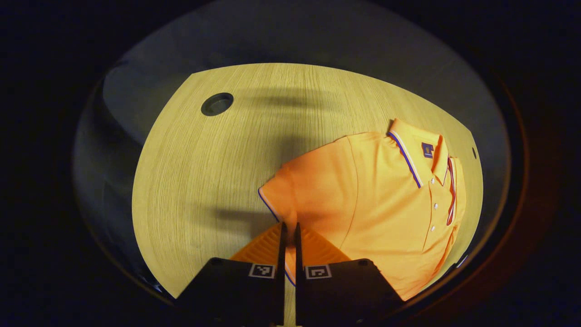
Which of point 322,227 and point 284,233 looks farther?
point 322,227

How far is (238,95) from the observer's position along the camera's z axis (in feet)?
0.647

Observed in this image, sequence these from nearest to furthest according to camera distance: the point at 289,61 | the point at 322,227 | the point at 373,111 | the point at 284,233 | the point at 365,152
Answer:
the point at 284,233 < the point at 322,227 < the point at 365,152 < the point at 373,111 < the point at 289,61

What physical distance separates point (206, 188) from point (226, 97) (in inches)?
6.48

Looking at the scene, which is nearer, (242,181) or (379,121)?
(242,181)

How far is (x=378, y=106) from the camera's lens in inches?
7.73

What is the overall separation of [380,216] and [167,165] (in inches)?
11.87

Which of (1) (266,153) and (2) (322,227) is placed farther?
(1) (266,153)

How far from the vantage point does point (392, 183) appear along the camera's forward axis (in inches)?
5.91

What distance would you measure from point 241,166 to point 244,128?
0.059 m

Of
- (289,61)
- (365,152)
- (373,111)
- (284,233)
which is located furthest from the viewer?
(289,61)

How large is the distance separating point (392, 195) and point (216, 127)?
254mm

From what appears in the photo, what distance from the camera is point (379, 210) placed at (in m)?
0.142

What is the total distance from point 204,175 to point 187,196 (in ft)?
0.136

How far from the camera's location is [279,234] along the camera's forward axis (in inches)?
4.59

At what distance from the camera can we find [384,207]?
0.142 m

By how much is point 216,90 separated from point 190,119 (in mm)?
77

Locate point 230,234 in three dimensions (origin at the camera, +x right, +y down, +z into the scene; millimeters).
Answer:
(-68, 87, 138)

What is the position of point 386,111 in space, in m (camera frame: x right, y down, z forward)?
(0.165, -0.107, 0.194)

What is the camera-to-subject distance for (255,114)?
18.5cm

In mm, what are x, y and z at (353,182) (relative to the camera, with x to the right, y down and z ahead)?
(73, 21, 155)

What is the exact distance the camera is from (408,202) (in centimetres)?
14.1

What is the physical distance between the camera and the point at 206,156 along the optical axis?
0.165 m
